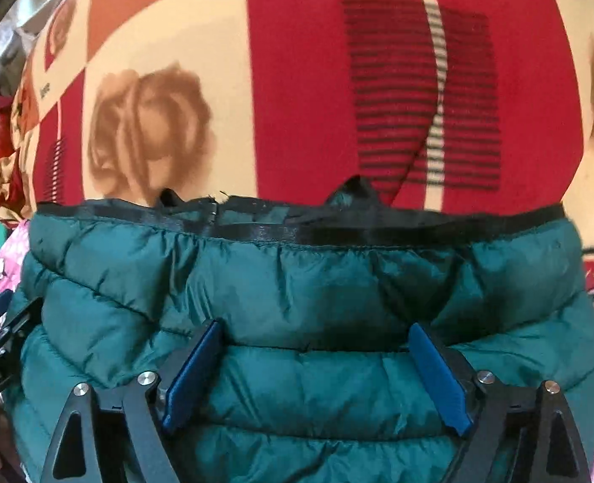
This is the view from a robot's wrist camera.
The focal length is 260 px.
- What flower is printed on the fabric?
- A brown rose
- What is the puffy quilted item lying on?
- It is lying on a red and cream patterned fabric.
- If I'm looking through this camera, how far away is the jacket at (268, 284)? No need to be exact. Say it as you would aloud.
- One hundred twelve millimetres
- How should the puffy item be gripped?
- Gently pinch a fold of the fabric
